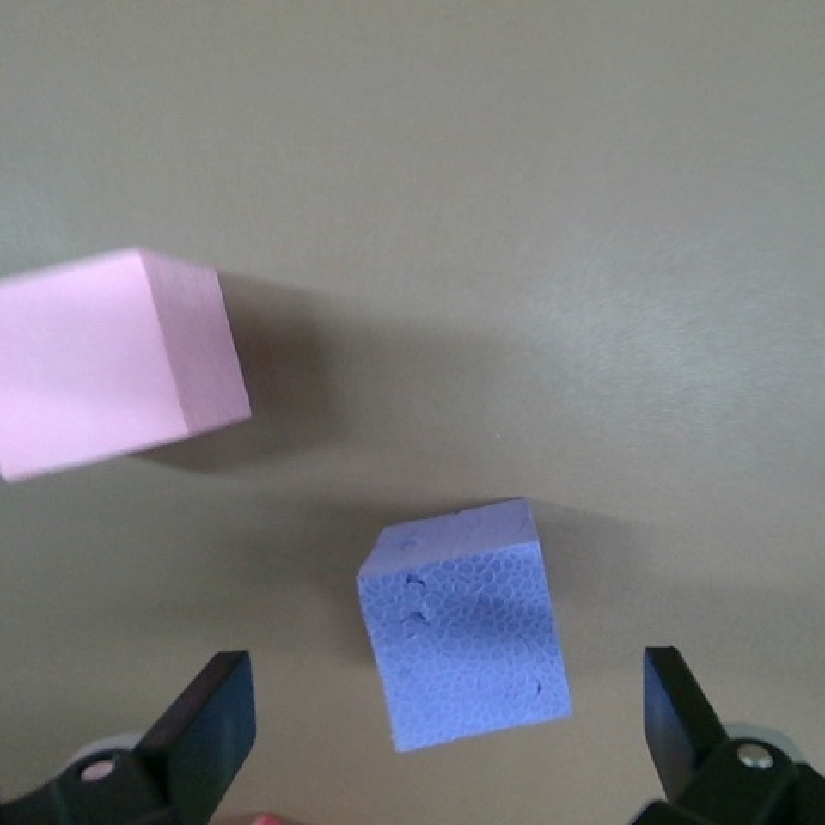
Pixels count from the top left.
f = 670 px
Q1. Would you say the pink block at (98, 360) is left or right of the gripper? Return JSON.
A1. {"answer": "left"}

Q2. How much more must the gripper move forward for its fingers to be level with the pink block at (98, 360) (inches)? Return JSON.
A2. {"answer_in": 1.9}

